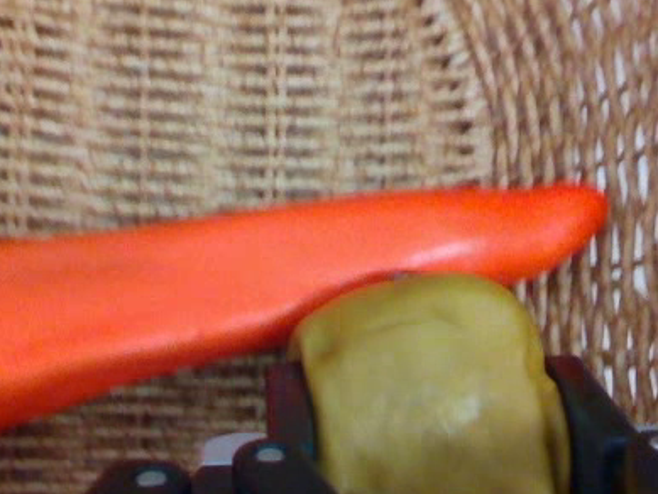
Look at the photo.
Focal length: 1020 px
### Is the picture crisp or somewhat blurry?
Somewhat blurry

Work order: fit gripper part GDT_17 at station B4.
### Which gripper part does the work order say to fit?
The work order says to fit gripper part GDT_17.

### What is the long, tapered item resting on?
A woven wicker surface

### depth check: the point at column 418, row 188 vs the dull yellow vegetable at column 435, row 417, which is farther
The point at column 418, row 188.

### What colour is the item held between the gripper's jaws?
Dull yellow-green

